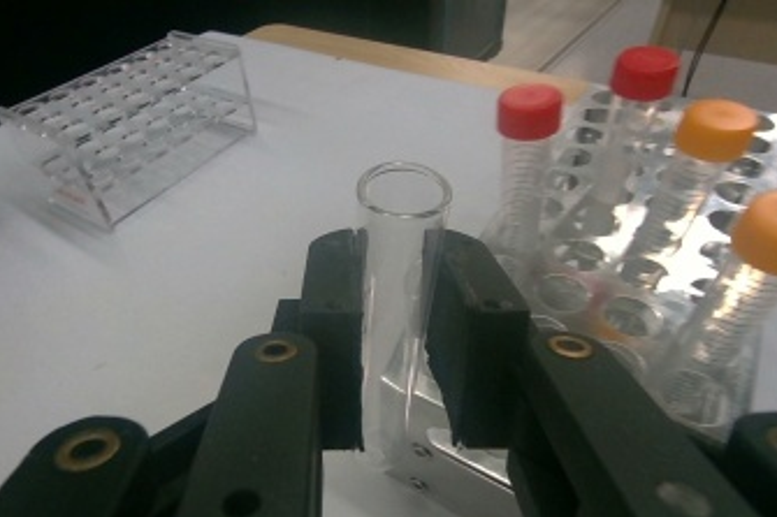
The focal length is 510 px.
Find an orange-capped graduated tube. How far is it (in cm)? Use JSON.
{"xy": [717, 126], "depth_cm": 15.2}
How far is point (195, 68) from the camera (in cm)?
36.9
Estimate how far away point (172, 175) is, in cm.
38.4
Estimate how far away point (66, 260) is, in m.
0.33
